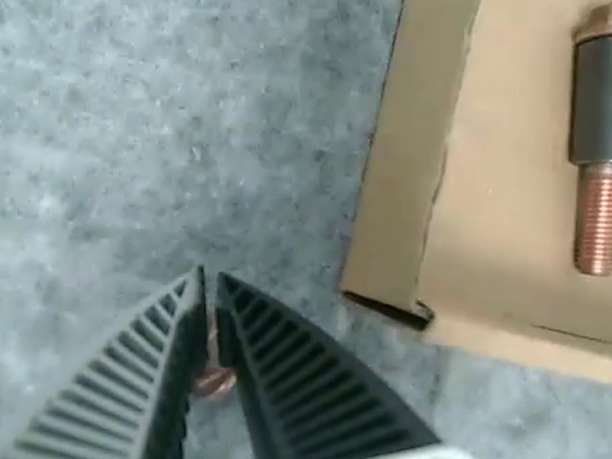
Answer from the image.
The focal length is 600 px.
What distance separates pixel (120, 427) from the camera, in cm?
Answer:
8.5
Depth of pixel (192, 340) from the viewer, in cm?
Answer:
11.3
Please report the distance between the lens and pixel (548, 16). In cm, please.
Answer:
18.1
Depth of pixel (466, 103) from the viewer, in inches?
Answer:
6.7
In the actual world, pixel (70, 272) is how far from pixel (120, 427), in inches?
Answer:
2.5
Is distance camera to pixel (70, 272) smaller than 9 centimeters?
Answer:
no
